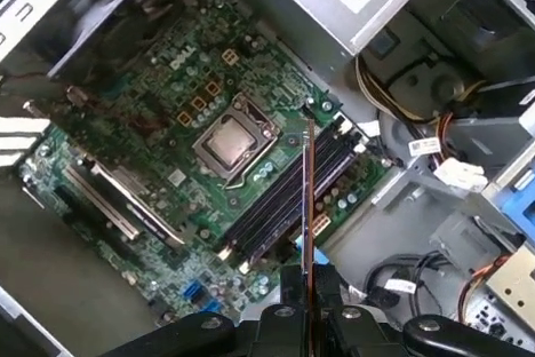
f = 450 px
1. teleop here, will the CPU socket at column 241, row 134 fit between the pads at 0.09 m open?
yes
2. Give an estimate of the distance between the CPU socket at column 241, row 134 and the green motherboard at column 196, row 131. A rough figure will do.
0.04 m
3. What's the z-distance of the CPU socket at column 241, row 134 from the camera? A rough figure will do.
0.40 m
